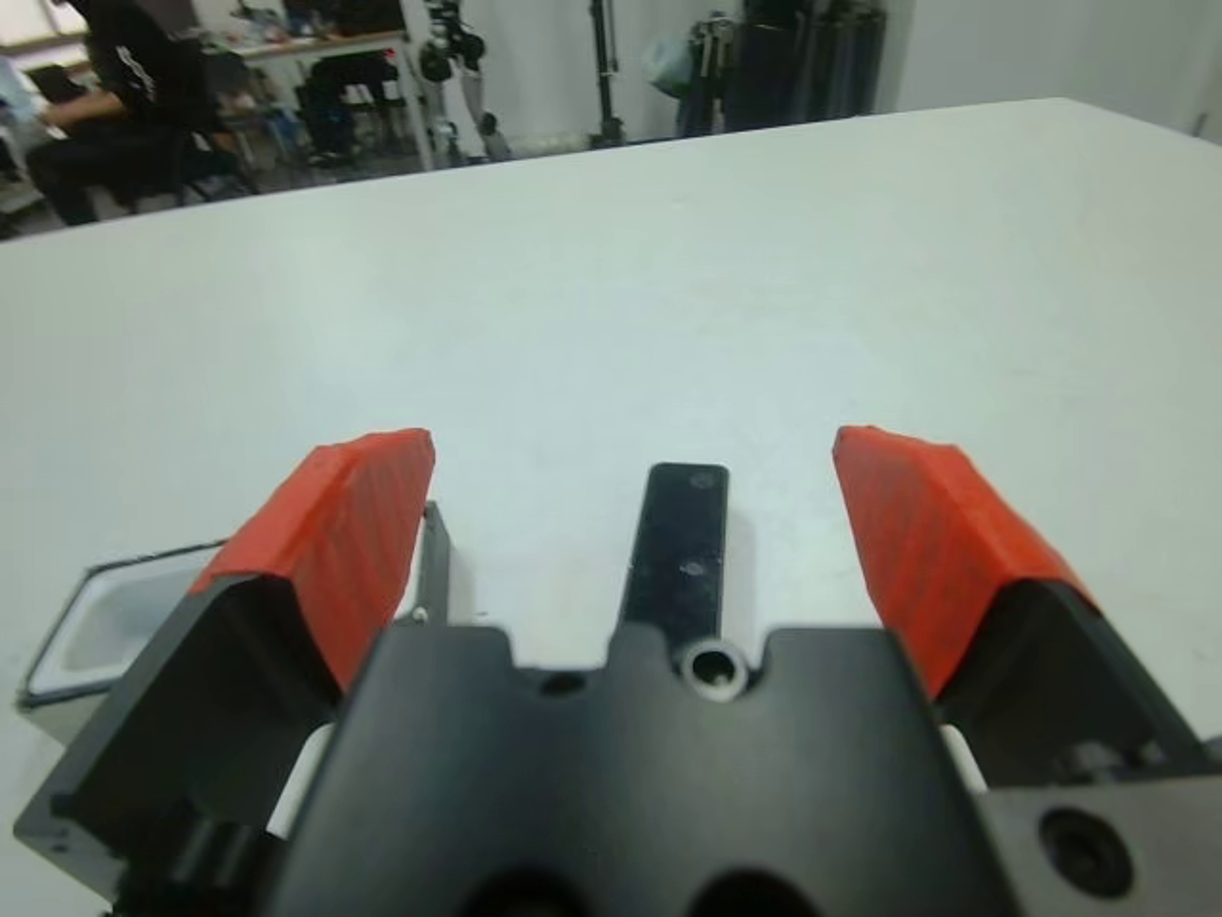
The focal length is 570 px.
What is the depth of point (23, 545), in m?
0.213
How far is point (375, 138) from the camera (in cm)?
377.9
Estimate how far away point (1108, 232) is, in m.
0.347
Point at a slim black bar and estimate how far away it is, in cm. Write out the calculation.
Location: (684, 545)
Edges: (633, 553), (723, 571)
Apparent size = √((723 - 633)² + (571 - 553)²) = 92 px
True size ≈ 2.6 cm
Distance = focal length × true size / apparent size = 570 × 2.6 / 92 = 16.1 cm
